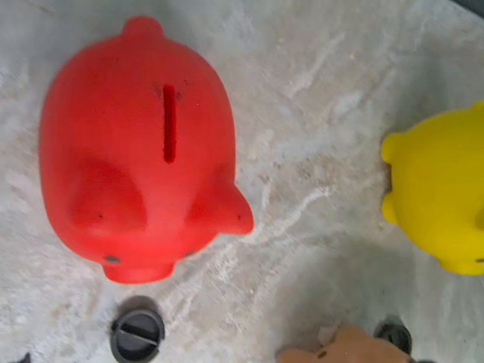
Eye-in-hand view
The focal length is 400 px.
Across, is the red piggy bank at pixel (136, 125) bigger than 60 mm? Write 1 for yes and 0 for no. 1
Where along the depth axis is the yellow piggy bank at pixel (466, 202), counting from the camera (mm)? 278
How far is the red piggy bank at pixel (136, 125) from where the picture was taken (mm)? 178
